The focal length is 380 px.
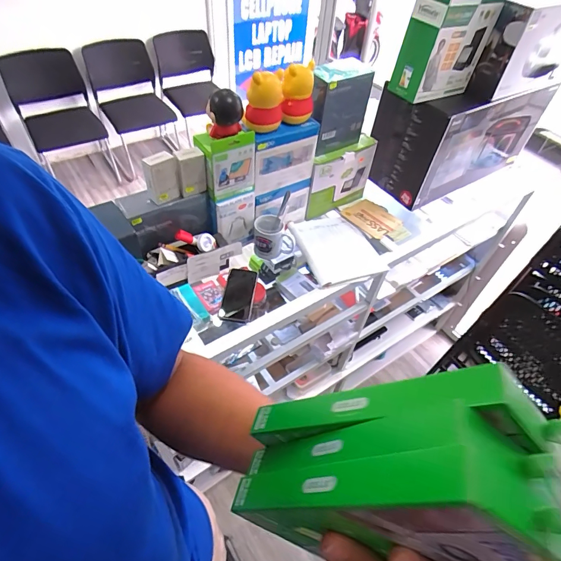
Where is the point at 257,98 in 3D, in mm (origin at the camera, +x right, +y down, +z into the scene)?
(-47, -375, 779)

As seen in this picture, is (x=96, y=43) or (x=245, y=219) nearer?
(x=245, y=219)

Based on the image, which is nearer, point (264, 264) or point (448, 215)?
point (264, 264)

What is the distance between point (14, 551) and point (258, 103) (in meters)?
0.802

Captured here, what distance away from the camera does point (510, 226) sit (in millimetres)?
1640

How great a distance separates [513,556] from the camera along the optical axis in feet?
0.522

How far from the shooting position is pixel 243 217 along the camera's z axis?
3.195ft

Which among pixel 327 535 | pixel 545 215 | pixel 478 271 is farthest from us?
pixel 478 271

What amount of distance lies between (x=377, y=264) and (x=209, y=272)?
461 mm

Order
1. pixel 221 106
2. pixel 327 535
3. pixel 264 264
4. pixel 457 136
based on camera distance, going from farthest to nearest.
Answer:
1. pixel 264 264
2. pixel 457 136
3. pixel 221 106
4. pixel 327 535

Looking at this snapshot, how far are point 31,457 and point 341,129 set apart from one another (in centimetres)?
99.0

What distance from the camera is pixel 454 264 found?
187.3cm

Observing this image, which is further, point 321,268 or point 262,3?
point 262,3

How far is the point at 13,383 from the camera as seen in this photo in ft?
0.560

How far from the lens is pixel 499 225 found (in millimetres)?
1637

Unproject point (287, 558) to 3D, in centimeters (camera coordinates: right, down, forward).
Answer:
(2.9, 108.3, 147.1)

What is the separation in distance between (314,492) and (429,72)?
1067 millimetres

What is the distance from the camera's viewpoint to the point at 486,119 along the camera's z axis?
1.106 meters

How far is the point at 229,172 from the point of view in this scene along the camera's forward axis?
85.6cm

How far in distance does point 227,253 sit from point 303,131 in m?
0.352

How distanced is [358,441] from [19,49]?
2733 millimetres

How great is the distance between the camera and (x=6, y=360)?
171 millimetres

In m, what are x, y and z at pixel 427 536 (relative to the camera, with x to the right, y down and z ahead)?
(0.068, 0.119, 0.176)
